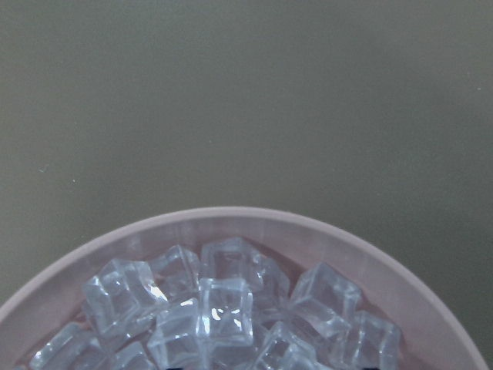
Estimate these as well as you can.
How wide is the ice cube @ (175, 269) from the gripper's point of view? 2.0 cm
